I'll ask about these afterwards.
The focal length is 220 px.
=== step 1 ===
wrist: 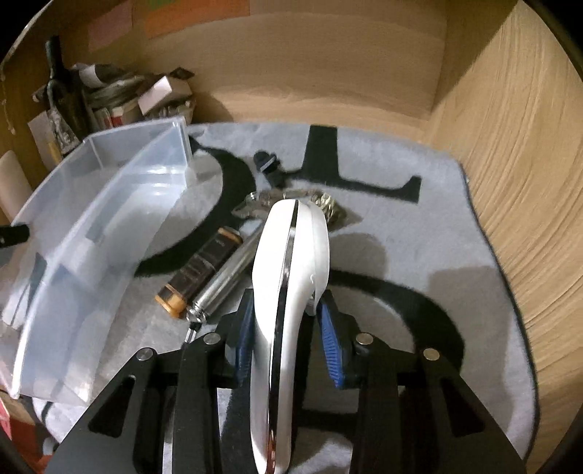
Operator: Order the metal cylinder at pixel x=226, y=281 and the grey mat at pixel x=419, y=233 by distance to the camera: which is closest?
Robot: Looks like the metal cylinder.
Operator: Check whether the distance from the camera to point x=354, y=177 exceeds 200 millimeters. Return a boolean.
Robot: True
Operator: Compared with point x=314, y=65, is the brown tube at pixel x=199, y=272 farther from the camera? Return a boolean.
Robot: False
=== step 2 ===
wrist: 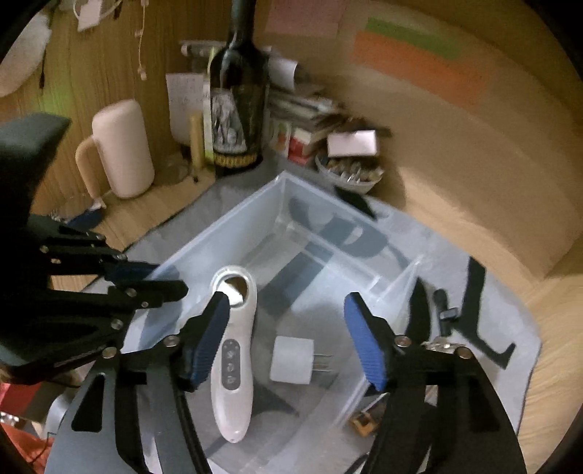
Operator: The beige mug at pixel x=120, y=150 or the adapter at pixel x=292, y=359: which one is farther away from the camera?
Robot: Looks like the beige mug.
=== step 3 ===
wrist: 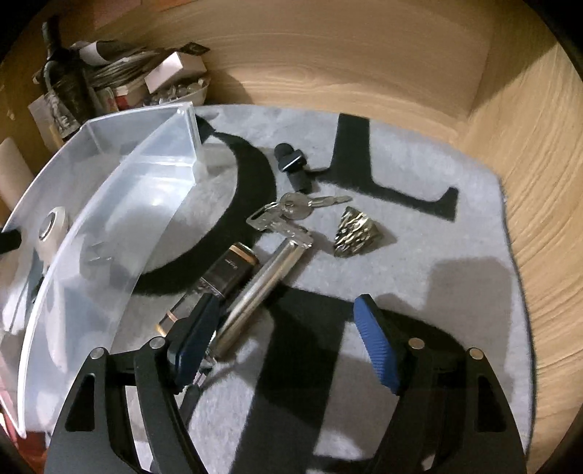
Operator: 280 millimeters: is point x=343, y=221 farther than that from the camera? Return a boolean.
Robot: False
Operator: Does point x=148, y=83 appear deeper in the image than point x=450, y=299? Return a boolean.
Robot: True
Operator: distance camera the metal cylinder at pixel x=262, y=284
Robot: Depth: 130 millimeters.
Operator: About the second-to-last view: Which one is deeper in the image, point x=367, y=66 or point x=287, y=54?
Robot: It would be point x=287, y=54.
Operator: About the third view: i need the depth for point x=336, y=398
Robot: That's 101 millimeters.
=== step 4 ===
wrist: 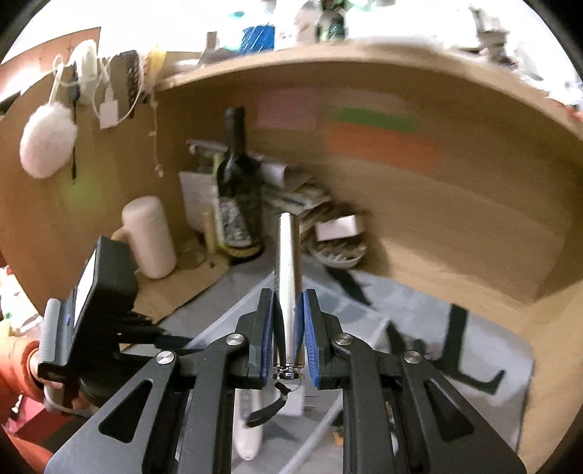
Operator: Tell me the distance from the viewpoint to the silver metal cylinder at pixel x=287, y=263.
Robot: 126 millimeters, roughly.
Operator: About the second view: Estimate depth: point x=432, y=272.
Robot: Looks like 260 millimeters.
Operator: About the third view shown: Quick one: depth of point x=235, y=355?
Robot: Somewhere near 116 millimeters.
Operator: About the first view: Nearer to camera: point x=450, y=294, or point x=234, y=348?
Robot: Point x=234, y=348 is nearer.
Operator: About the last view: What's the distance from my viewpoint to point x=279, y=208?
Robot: It's 379 millimeters away.
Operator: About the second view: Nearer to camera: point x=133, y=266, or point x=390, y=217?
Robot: Point x=133, y=266 is nearer.
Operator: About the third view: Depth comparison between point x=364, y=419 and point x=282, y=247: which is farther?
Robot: The farther one is point x=282, y=247.
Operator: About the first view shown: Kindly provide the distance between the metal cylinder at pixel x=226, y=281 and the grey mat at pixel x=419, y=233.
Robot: Approximately 173 millimeters.
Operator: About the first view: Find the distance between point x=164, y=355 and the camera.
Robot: Maybe 71 millimeters.
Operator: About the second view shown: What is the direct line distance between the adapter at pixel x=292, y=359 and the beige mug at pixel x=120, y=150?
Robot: Around 336 millimeters.
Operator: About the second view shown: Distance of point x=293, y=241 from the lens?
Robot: I'd say 268 millimeters.
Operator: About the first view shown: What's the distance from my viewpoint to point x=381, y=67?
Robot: Looks like 257 millimeters.
